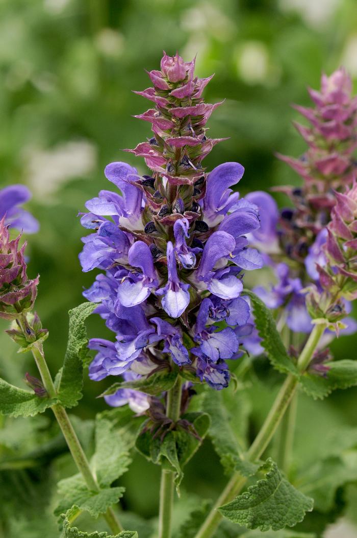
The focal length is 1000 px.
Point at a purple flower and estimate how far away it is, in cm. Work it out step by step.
Pixel: (173, 288)
Edge pixels: (170, 241), (176, 317)
Apparent size = sqrt((176 - 170)**2 + (317 - 241)**2) = 76 px
True size ~ 2.0 cm
Depth = focal length * true size / apparent size = 1000 * 2.0 / 76 = 26.3 cm
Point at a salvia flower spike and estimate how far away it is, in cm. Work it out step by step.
Pixel: (171, 247)
Edge pixels: (144, 408), (181, 59)
Apparent size = sqrt((181 - 144)**2 + (408 - 59)**2) = 351 px
True size ~ 9.7 cm
Depth = focal length * true size / apparent size = 1000 * 9.7 / 351 = 27.6 cm
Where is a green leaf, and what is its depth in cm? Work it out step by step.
Pixel: (74, 357)
Edge pixels: (67, 406), (82, 303)
Apparent size = sqrt((82 - 67)**2 + (406 - 303)**2) = 104 px
True size ~ 3.1 cm
Depth = focal length * true size / apparent size = 1000 * 3.1 / 104 = 29.8 cm
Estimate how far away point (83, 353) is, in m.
0.291
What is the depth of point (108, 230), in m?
0.276
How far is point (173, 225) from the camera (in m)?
0.274
